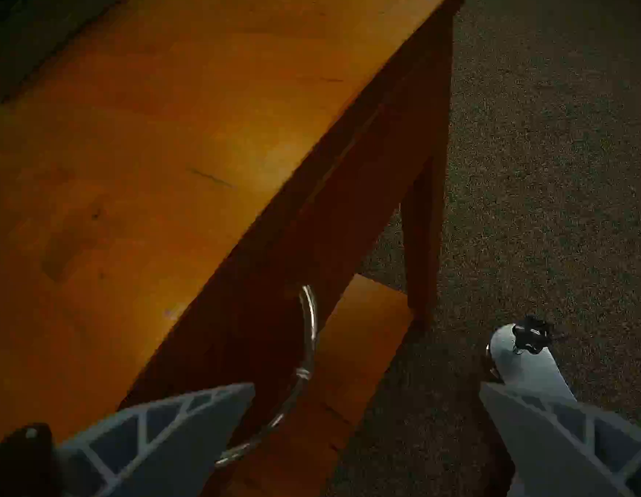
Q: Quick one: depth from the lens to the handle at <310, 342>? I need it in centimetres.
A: Depth: 17.7 cm.
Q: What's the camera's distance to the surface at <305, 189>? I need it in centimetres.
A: The camera is 16.1 cm from the surface at <305, 189>.
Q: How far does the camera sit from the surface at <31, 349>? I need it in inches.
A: 5.3 in or so.
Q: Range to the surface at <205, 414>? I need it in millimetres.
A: 87 mm from the camera.
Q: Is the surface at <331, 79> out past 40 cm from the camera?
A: no
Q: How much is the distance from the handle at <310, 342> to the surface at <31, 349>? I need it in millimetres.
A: I get 122 mm.
